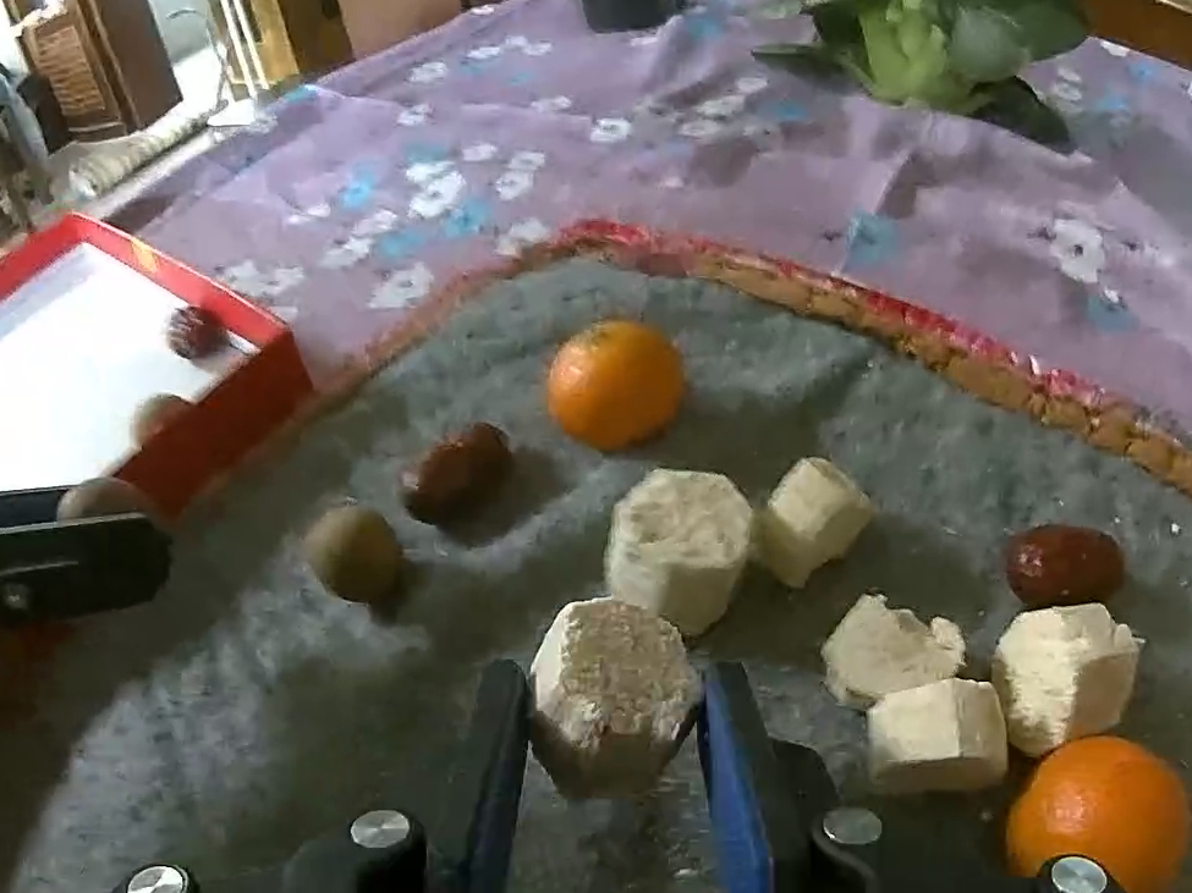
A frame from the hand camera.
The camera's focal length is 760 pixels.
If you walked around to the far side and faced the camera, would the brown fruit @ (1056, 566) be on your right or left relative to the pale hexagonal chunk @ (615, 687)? Left
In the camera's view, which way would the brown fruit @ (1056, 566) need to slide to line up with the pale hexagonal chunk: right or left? Left
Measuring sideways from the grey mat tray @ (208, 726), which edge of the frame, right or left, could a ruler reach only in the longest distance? Right
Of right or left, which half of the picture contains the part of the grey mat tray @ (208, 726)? Left
